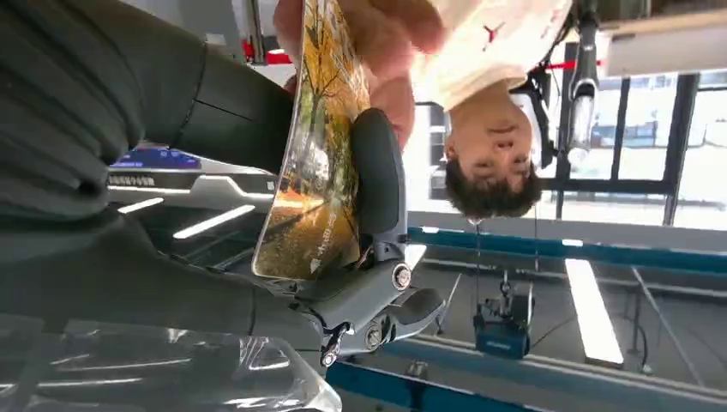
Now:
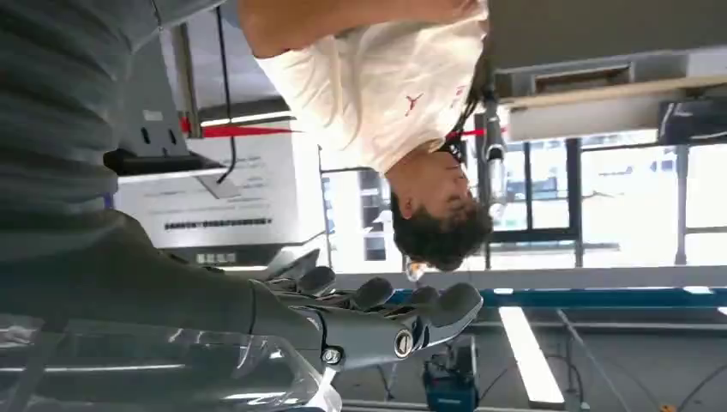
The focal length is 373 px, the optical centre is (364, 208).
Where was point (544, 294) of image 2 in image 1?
[620, 251]
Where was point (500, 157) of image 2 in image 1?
[590, 94]
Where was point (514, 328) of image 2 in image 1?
[579, 282]
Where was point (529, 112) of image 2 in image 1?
[636, 41]
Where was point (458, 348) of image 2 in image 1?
[513, 296]
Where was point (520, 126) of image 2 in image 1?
[622, 58]
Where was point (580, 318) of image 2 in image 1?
[658, 280]
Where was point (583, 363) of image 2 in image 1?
[652, 326]
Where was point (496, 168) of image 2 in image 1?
[583, 107]
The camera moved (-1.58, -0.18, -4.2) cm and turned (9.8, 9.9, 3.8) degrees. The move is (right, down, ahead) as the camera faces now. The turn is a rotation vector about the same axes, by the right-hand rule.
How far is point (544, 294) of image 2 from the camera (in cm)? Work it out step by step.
Same point in image 1: (620, 251)
Lens distortion: small
With the camera's turn undone = (620, 251) rotated by (-9.8, -9.9, -3.8) degrees = (544, 296)
Parallax in y = 296 - 294 = 2 px, too small to triangulate
Estimated depth ≈ 355.7 cm
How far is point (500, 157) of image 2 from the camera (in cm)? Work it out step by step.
Same point in image 1: (590, 94)
Lens distortion: small
With the camera's turn undone = (590, 94) rotated by (-9.8, -9.9, -3.8) degrees = (498, 156)
Parallax in x = 498 - 500 = -2 px, too small to triangulate
Estimated depth ≈ 171.7 cm
